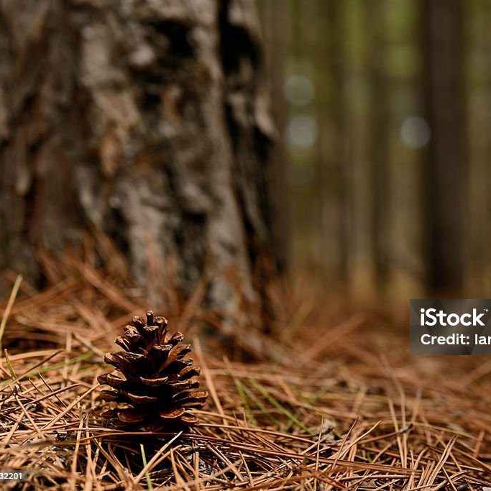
The width across the pine cone at (151,378) works out to 4.4 centimeters.
